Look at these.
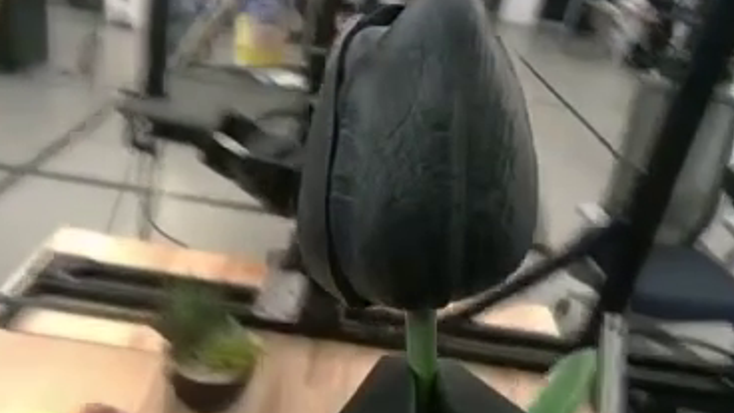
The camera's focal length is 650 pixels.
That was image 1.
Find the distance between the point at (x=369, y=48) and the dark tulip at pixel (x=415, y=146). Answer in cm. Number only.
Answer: 1.6
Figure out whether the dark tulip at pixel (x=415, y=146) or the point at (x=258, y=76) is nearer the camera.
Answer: dark tulip at pixel (x=415, y=146)
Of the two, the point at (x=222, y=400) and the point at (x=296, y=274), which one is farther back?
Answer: point at (x=296, y=274)
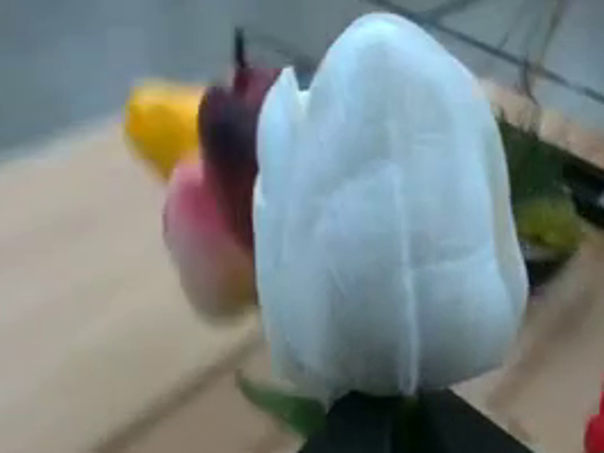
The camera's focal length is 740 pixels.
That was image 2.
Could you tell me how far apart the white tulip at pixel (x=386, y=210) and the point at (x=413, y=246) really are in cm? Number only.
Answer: 0.6
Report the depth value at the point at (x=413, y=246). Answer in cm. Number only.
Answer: 9.2
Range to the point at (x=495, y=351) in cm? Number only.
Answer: 9.5
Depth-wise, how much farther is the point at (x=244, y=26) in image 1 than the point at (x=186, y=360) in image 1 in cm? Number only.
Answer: 73.3
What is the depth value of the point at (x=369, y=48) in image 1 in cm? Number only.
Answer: 9.2
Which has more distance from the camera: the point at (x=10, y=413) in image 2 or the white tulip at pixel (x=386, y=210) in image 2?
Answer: point at (x=10, y=413) in image 2
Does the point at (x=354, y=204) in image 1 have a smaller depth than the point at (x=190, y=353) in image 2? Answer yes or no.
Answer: yes
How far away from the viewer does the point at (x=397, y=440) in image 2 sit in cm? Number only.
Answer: 8.6
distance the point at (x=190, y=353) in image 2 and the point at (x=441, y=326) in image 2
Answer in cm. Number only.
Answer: 27.3
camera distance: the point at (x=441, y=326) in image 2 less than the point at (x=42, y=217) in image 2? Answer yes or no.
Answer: yes
